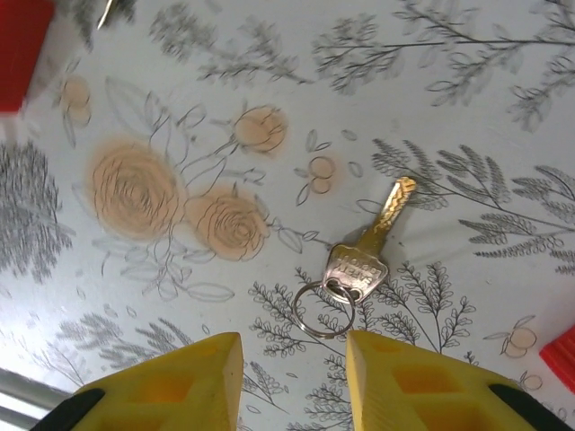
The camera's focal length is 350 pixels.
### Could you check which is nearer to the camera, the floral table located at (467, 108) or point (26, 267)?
Closer: the floral table located at (467, 108)

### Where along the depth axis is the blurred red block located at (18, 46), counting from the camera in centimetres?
It's about 12.1 cm away.

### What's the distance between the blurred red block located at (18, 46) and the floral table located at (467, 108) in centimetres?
About 15.5 cm apart.

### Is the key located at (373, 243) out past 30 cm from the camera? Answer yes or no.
No

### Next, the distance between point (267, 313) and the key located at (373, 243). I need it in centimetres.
It comes to 5.3 cm.

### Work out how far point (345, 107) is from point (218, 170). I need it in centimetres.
They're about 5.1 cm apart.

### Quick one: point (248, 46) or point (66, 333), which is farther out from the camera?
Point (66, 333), I'd say.

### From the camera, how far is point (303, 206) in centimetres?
Close to 13.1 cm.

